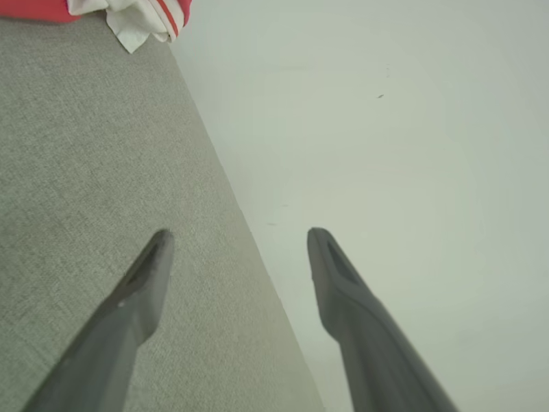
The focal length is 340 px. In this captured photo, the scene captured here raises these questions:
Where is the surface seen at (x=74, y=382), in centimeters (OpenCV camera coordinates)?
(-3.7, 3.3, 5.5)

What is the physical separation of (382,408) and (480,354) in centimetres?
97.8

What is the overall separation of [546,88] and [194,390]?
69.6 cm

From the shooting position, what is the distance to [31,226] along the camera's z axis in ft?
0.49

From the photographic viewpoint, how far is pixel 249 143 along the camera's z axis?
63.4 centimetres

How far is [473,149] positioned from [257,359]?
0.54 meters

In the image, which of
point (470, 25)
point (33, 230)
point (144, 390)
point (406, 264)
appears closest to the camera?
point (33, 230)

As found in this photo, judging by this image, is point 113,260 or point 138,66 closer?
point 113,260

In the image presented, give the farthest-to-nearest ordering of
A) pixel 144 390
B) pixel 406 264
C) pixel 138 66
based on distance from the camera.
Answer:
pixel 406 264 → pixel 138 66 → pixel 144 390

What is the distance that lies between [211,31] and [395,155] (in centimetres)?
38.6

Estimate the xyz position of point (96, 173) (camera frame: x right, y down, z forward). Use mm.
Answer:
(-112, -21, 200)

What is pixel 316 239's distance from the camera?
0.10 m

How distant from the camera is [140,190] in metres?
0.24

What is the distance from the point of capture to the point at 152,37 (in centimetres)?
35.2

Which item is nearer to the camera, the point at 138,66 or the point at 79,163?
the point at 79,163

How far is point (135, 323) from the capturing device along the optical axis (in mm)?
76

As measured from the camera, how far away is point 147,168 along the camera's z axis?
25.5 cm

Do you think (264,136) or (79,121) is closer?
(79,121)

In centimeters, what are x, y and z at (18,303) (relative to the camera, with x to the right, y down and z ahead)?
(-11.6, 4.4, 13.4)

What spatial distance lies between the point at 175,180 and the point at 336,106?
39.5 centimetres

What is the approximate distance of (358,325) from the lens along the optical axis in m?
0.08

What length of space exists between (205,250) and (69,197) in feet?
0.50

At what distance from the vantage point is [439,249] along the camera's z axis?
0.72m
